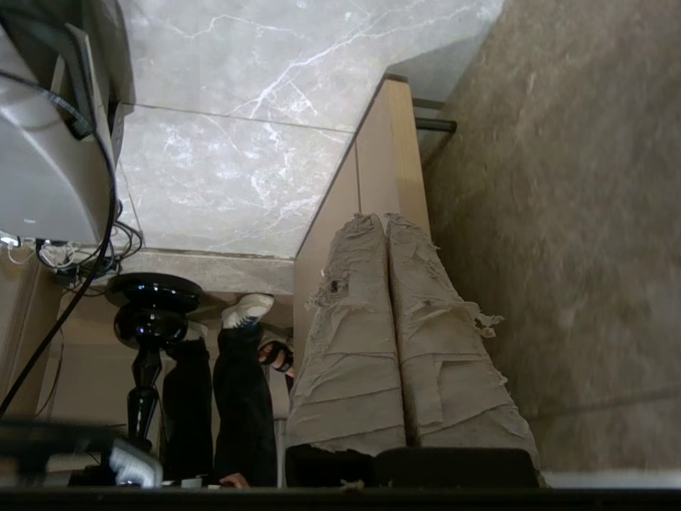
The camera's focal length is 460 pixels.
<question>How far is the surface at column 368, row 44 from where the picture was taken?
(A) 661mm
(B) 283mm
(C) 1011mm
(D) 432mm</question>
<answer>A</answer>
<question>How far back from the lens is the surface at column 458, row 231?
(A) 387mm
(B) 722mm</question>
<answer>B</answer>
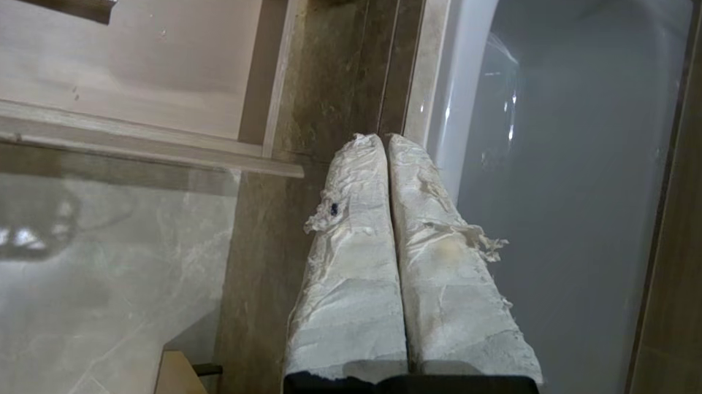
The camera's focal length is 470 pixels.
<question>How far is the white bathtub located at column 569, row 133 from where the picture was taken?
(A) 691mm
(B) 1177mm</question>
<answer>B</answer>
<question>How far back from the lens is the surface at column 681, row 122?
(A) 1137mm
(B) 1652mm</question>
<answer>A</answer>
